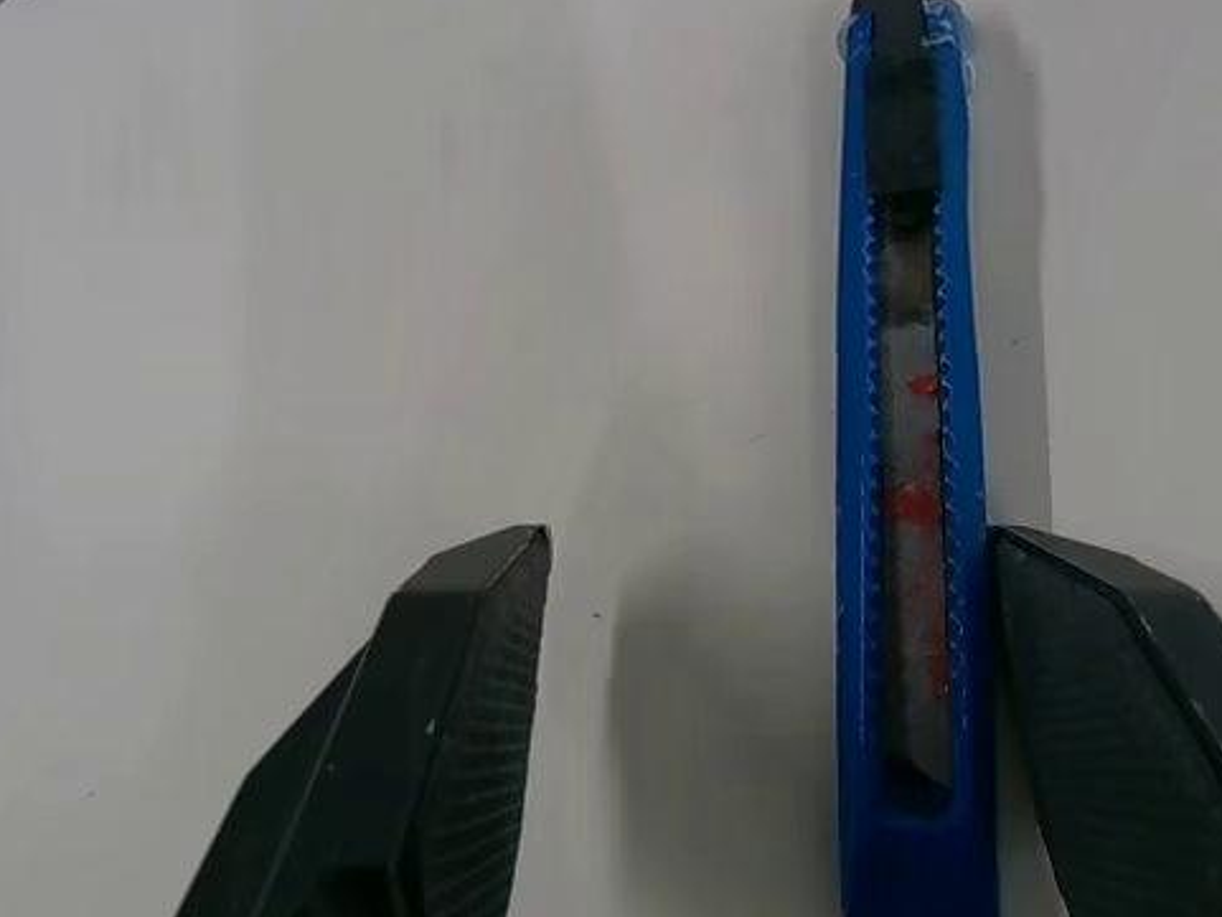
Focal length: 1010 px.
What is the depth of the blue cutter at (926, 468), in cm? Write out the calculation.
Physical span ~ 1.4 cm
Opposite edges: (839, 470), (981, 467)
Apparent span = sqrt((981 - 839)**2 + (470 - 467)**2) = 142 px
Depth = focal length * physical span / apparent span = 1010 * 1.4 / 142 = 10.0 cm
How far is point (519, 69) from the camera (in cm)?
15.5
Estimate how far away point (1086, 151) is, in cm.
11.9
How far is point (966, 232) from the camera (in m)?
0.112
